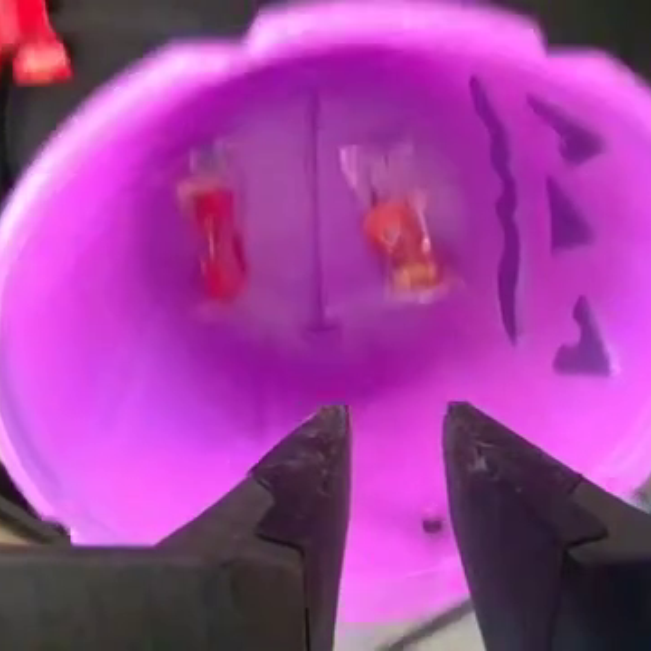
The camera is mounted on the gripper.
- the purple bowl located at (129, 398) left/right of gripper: left
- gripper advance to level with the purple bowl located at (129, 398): 0.073 m
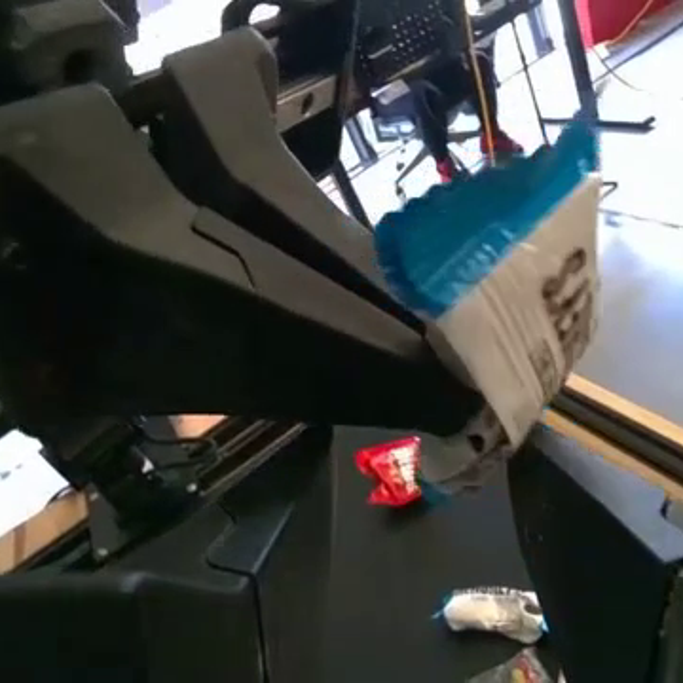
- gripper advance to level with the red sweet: 0.376 m
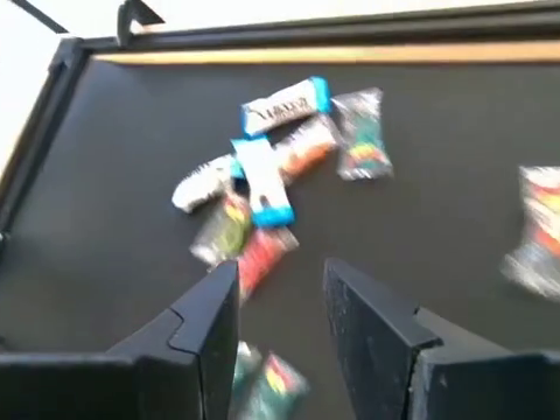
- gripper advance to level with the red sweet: 0.111 m
